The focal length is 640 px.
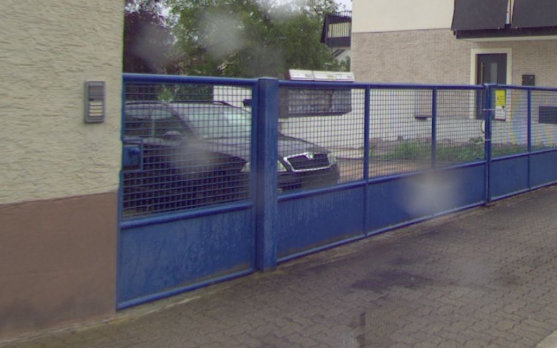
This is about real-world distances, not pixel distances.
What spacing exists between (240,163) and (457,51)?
16.8m

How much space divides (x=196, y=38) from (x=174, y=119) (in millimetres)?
46601

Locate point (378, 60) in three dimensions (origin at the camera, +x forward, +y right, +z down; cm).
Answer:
(2256, 361, -391)

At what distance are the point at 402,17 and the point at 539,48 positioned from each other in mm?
5167

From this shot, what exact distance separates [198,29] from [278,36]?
5.43 metres

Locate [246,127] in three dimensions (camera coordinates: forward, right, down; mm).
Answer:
(4970, -243, -346)

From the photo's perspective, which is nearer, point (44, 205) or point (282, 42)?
point (44, 205)

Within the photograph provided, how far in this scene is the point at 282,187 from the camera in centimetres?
753

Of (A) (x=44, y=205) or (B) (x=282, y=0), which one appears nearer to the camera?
(A) (x=44, y=205)

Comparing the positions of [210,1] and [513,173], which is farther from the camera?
[210,1]

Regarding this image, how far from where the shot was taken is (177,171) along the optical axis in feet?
15.3

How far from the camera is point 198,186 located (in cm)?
798

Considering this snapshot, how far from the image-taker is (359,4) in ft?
75.3

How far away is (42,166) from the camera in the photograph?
16639 millimetres

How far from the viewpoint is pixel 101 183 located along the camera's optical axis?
9.66 m

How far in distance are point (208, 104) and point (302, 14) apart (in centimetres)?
4015

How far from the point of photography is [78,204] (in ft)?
32.0

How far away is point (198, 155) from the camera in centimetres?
479

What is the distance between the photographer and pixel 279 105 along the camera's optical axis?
16.9ft

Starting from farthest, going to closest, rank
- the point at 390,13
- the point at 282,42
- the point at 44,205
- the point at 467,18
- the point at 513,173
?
the point at 282,42
the point at 390,13
the point at 467,18
the point at 44,205
the point at 513,173

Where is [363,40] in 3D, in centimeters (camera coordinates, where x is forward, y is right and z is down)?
(2296, 311, -469)

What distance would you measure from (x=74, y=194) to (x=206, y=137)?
6.81m

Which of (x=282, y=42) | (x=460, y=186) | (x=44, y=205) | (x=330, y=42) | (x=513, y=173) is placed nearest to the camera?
(x=460, y=186)
